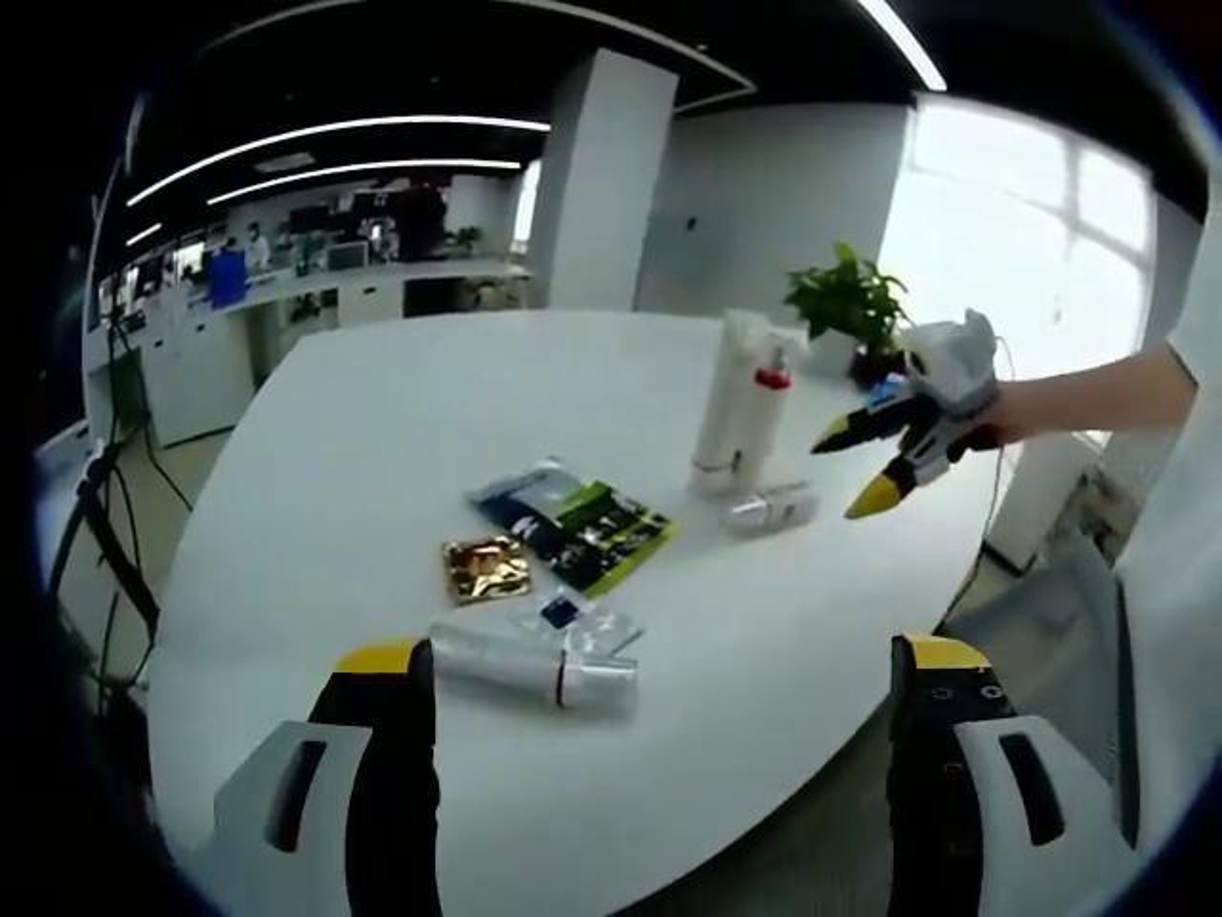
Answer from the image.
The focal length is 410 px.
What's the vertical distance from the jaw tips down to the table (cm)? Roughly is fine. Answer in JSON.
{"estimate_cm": 12}
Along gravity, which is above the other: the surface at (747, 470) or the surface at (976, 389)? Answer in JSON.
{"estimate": "surface at (976, 389)"}
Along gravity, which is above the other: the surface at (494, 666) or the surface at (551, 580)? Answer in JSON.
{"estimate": "surface at (494, 666)"}
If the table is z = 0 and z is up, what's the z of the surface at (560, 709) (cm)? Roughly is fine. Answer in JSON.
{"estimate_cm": 0}
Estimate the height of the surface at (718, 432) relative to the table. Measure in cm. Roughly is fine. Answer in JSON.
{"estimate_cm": 7}
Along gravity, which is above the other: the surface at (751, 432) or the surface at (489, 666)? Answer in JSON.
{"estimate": "surface at (751, 432)"}
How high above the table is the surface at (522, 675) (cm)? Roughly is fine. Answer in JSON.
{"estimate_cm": 3}
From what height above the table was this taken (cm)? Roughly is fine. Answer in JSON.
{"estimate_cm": 22}
